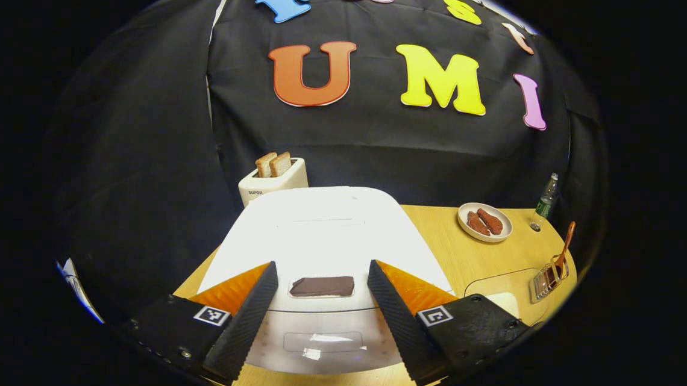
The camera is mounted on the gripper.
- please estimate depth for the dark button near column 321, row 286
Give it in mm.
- roughly 144 millimetres
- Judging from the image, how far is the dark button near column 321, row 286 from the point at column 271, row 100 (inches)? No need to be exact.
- roughly 27 inches
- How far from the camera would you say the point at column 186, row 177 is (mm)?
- roughly 524 millimetres
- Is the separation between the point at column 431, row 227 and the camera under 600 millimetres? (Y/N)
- Y
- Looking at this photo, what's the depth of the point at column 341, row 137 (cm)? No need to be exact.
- roughly 64 centimetres
